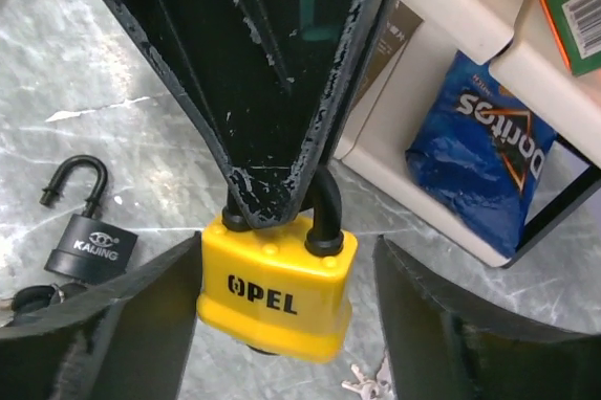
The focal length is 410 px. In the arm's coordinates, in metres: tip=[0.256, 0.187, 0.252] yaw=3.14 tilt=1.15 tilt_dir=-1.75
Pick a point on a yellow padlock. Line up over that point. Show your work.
Yellow padlock: pixel (275, 290)
Spot straight below the gripper: (287, 247)
Offset right in the image ≈ -0.013 m
Offset up in the image ≈ -0.015 m
Image right, in the arm's axes = (cos(yaw), sin(yaw)) = (cos(3.14), sin(3.14)) = (-1.000, 0.002)
Image up, in the arm's axes = (-sin(yaw), cos(yaw)) = (-0.002, -1.000)
Move = offset right · image right + offset up · image up = -0.013 · (-1.000, 0.002) + (-0.015) · (-0.002, -1.000) = (0.013, 0.015) m
Goal = tip + move = (0.256, 0.187) + (0.013, 0.015) = (0.269, 0.202) m
Distance to move = √(0.013² + 0.015²) = 0.01985 m
Lined up to begin with (within 0.02 m)? 0.01985 < 0.02, so yes
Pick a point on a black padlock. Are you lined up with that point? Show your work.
Black padlock: pixel (92, 251)
Spot straight below the gripper: (287, 247)
Offset right in the image ≈ -0.088 m
Offset up in the image ≈ 0.018 m
Image right, in the arm's axes = (cos(yaw), sin(yaw)) = (cos(3.14), sin(3.14)) = (-1.000, 0.002)
Image up, in the arm's axes = (-sin(yaw), cos(yaw)) = (-0.002, -1.000)
Move = offset right · image right + offset up · image up = -0.088 · (-1.000, 0.002) + 0.018 · (-0.002, -1.000) = (0.088, -0.018) m
Goal = tip + move = (0.256, 0.187) + (0.088, -0.018) = (0.344, 0.169) m
Distance to move = √(0.088² + (-0.018)²) = 0.090 m
Lined up (within 0.02 m)? 0.090 ≥ 0.02, so no
